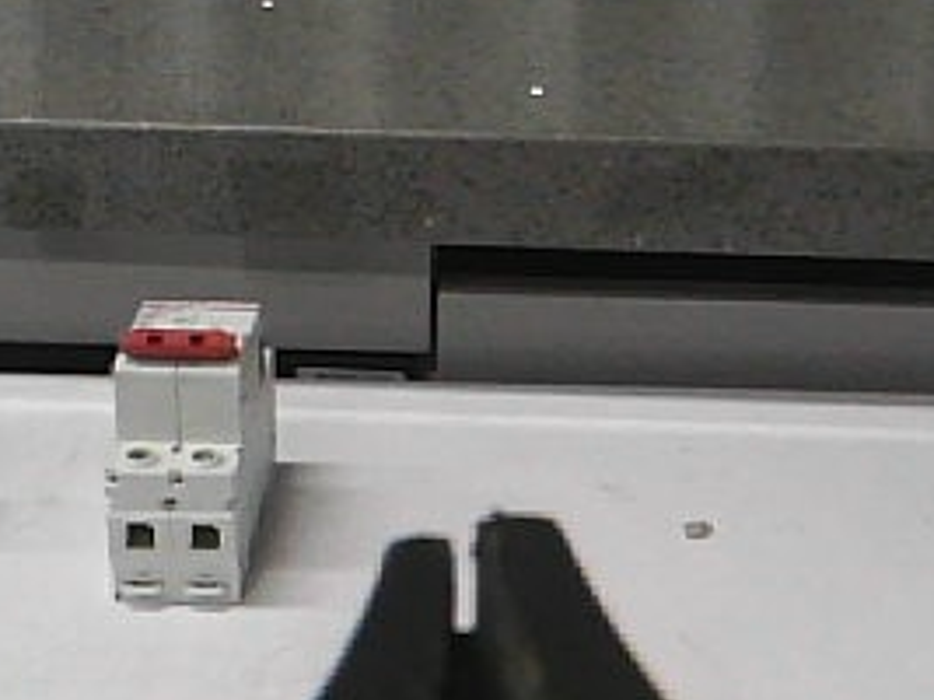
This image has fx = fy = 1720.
- If I push the breaker located at 194,379 from its right side, will it move toward the centre or away from the centre of the photo?
- away from the centre
- For a narrow frame that holds only half the photo, right or left, which half should go in so the breaker located at 194,379 is excluded?
- right
